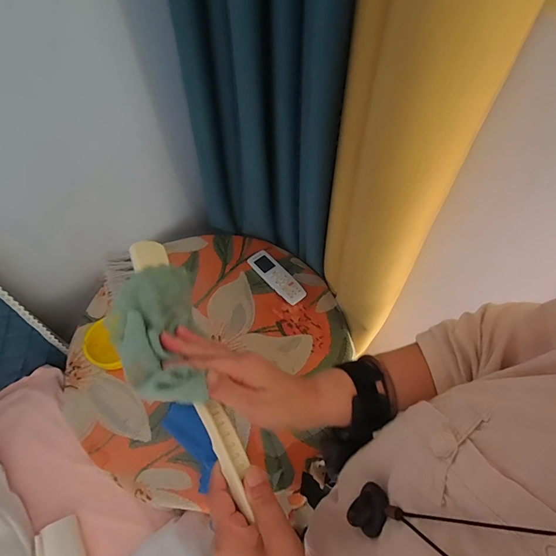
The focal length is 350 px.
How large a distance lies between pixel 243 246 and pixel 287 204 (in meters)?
0.21

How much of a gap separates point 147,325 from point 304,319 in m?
0.49

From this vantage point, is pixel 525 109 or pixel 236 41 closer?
pixel 525 109

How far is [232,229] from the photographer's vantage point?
87.6cm

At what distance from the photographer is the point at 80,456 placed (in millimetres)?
659

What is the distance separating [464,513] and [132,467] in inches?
22.85

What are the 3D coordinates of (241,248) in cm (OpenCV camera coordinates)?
(-8.9, -7.1, 87.0)

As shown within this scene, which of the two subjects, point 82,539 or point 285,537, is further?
point 82,539

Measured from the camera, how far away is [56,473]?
63.7 cm

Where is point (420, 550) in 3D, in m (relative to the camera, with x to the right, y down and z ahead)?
(0.084, 0.160, 0.207)

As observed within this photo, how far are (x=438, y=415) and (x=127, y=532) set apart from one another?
2.043 feet

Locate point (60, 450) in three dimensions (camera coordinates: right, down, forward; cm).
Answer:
(-40.3, 31.9, 65.5)

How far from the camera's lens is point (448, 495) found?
22.3 centimetres

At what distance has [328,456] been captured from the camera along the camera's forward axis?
34.2 centimetres

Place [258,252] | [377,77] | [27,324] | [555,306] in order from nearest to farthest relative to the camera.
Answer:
[555,306] → [377,77] → [27,324] → [258,252]

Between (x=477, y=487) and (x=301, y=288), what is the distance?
591mm

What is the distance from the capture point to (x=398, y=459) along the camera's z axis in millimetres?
272

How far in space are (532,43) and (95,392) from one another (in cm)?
80.6

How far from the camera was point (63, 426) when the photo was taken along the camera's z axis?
2.200ft

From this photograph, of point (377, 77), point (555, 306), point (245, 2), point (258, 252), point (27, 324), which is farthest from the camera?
point (258, 252)

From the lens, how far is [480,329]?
1.115 ft

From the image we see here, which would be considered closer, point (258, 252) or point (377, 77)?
point (377, 77)

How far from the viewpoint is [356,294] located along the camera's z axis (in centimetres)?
66.8
